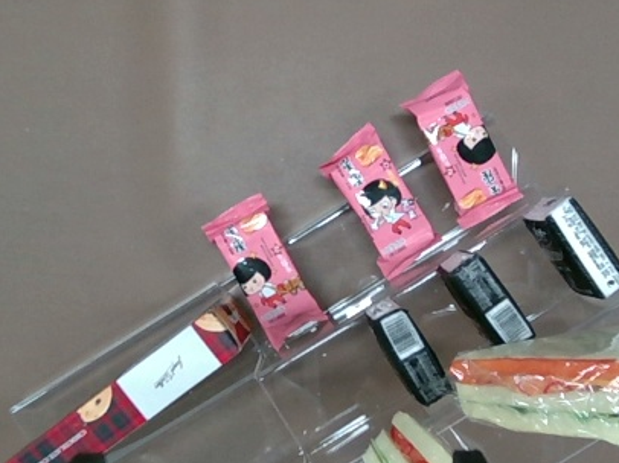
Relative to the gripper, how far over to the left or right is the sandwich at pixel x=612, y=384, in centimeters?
Right by 17.1 centimeters.
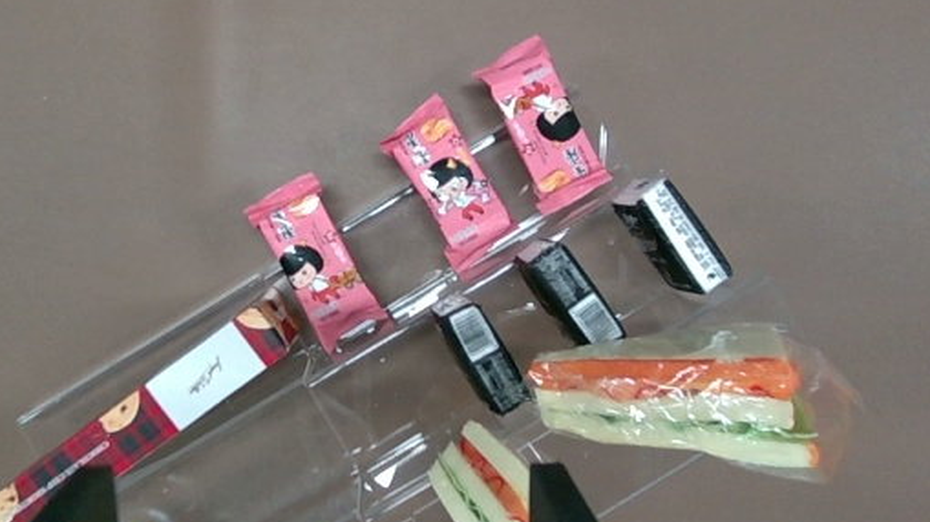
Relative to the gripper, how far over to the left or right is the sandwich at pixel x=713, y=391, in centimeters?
Right by 17.7 centimeters.
